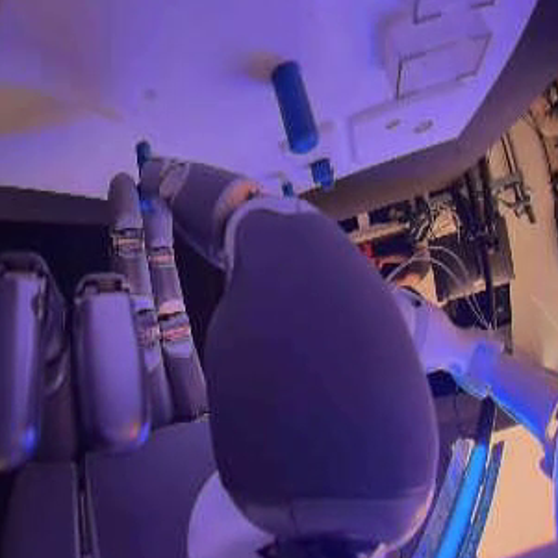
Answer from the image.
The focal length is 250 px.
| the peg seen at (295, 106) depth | 11.5 cm |
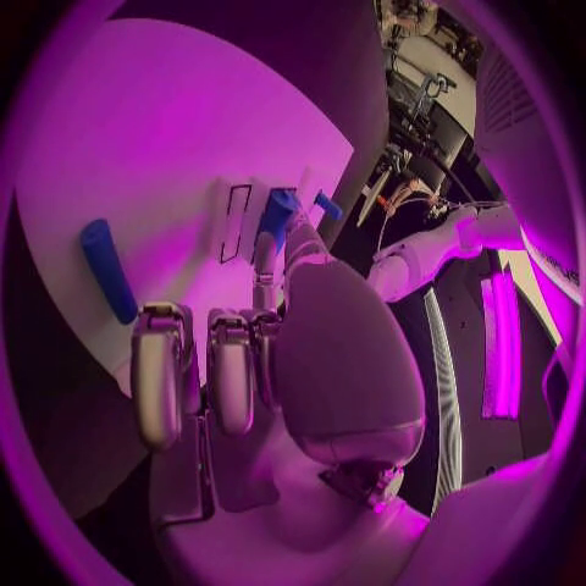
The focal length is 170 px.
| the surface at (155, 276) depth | 9.0 cm |
